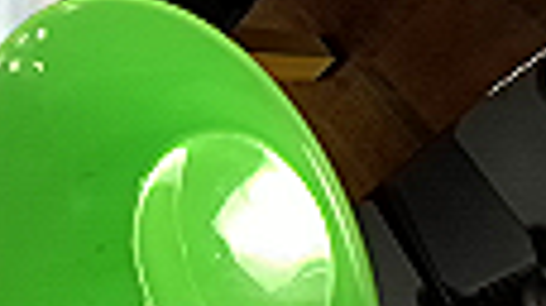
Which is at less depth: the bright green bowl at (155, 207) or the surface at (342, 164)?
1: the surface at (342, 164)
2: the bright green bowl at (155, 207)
2: the bright green bowl at (155, 207)

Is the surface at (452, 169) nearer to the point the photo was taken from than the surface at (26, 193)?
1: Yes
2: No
2: No

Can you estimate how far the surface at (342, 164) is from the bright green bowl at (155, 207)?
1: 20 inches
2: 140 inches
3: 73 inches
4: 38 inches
4: 38 inches

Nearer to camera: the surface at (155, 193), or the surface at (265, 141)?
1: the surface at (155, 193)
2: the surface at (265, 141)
2: the surface at (265, 141)

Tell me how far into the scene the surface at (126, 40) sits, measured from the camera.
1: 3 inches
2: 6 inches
2: 6 inches

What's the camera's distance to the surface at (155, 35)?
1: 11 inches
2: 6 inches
2: 6 inches

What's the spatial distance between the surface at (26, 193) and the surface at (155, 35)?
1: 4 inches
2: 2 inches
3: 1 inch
1: 4 inches

